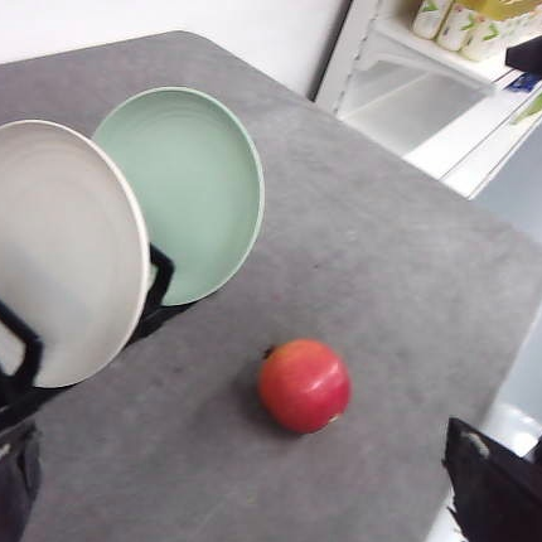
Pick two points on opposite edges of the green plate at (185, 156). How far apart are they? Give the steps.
Real size ≈ 19.5 cm
Edge pixels: (151, 90), (231, 276)
Apparent size = √((231 − 151)² + (276 − 90)²) = 202 px
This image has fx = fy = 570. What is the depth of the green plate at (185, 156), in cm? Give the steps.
Distance from the camera = focal length × real size ÷ apparent size = 570 × 19.5 ÷ 202 = 55.0 cm
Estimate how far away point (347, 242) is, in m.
0.76
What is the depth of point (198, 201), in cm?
56.0
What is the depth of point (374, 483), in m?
0.51
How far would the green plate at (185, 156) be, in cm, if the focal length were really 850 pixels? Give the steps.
Distance from the camera = focal length × real size ÷ apparent size = 850 × 19.5 ÷ 202 = 82.1 cm
